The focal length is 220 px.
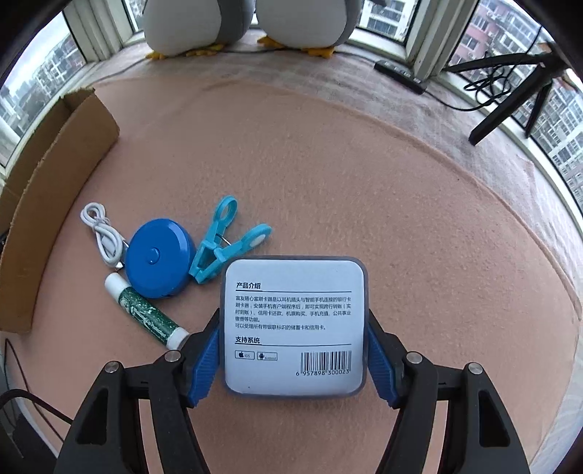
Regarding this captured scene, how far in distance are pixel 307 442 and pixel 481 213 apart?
225mm

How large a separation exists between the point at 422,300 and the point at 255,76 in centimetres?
25.5

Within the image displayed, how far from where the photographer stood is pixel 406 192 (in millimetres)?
146

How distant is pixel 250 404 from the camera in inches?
4.28

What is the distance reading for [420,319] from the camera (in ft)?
0.405

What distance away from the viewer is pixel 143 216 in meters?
0.136

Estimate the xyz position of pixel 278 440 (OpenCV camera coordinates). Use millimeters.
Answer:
(-9, 115, 102)

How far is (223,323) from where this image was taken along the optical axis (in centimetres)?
9.3

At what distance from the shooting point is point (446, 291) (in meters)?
0.128

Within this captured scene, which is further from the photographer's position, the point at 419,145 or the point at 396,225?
the point at 419,145

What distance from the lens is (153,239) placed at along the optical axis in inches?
4.65

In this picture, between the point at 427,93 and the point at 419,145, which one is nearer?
the point at 419,145

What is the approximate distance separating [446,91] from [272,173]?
0.940 feet

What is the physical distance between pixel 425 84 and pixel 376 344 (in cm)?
29.6

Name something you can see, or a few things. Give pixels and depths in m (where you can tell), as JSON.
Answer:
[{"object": "open brown cardboard box", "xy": [54, 182]}, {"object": "light-blue plastic clip", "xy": [226, 242], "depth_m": 0.124}, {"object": "blue round tape measure", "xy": [158, 257], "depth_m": 0.116}, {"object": "coiled white cable", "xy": [102, 233]}, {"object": "pink felt mat", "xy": [364, 190], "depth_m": 0.145}]

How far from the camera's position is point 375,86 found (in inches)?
7.20

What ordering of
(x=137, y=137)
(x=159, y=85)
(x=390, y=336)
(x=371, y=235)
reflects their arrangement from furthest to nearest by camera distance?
(x=159, y=85) > (x=137, y=137) > (x=371, y=235) > (x=390, y=336)

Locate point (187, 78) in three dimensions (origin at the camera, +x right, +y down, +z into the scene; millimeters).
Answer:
(-122, -203, 182)
